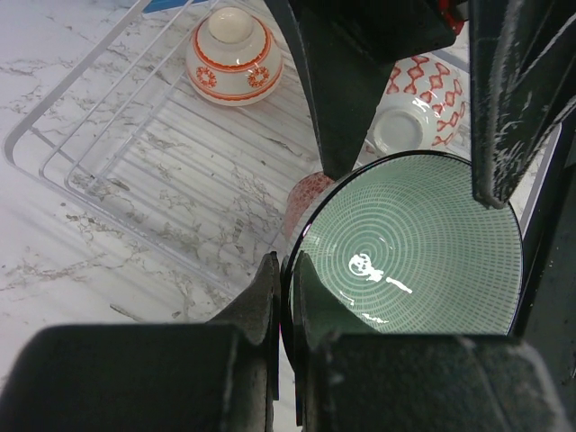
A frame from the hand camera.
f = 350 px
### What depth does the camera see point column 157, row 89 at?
0.422 meters

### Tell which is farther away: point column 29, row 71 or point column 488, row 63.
point column 29, row 71

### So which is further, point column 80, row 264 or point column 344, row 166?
point column 80, row 264

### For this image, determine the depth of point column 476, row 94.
0.103 meters

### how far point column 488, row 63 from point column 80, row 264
0.385 meters

